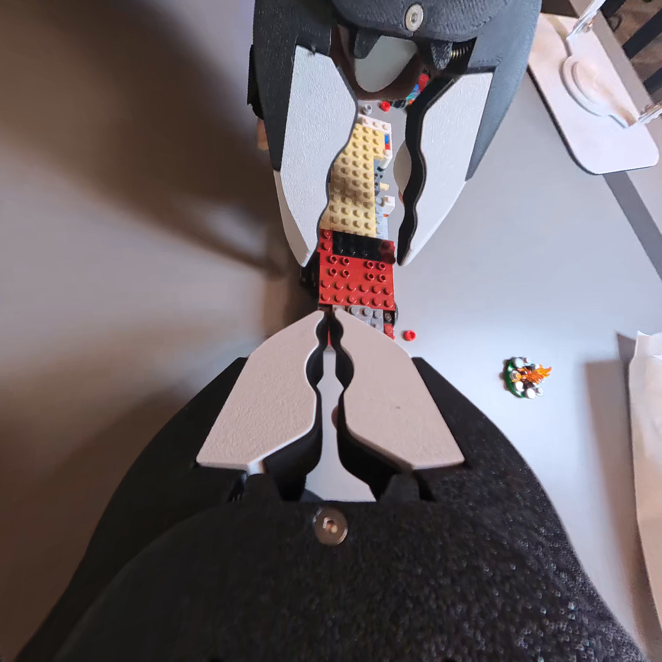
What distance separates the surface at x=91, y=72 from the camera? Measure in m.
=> 0.179 metres
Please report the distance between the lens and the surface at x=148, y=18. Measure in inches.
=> 7.8 inches
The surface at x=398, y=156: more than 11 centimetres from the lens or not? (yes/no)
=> yes
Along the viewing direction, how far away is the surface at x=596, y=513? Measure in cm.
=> 21.2 centimetres
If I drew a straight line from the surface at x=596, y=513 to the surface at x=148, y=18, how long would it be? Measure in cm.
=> 49.2 centimetres
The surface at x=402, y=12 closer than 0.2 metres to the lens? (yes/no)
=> yes
